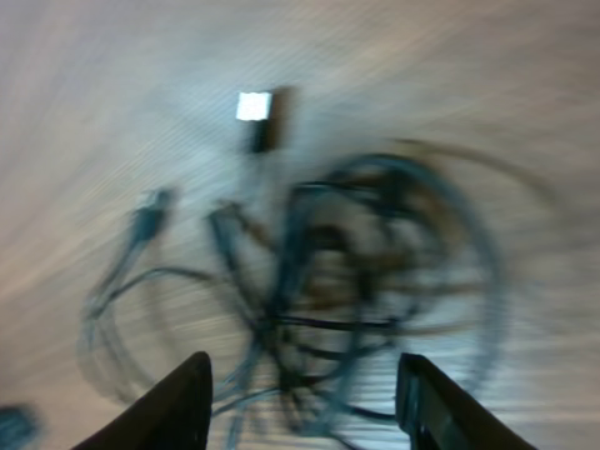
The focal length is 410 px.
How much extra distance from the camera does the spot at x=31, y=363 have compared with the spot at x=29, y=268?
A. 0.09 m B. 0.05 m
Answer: A
